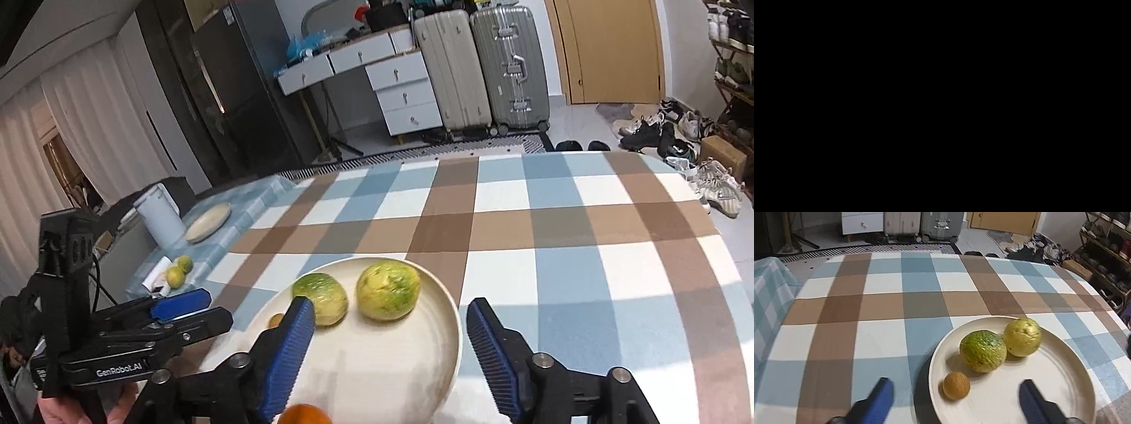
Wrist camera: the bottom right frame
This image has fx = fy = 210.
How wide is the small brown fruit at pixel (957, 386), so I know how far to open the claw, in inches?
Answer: 1.1 in
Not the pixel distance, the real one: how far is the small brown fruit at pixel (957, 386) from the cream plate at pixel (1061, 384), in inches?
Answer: 5.6 in
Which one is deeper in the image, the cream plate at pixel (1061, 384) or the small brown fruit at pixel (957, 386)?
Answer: the cream plate
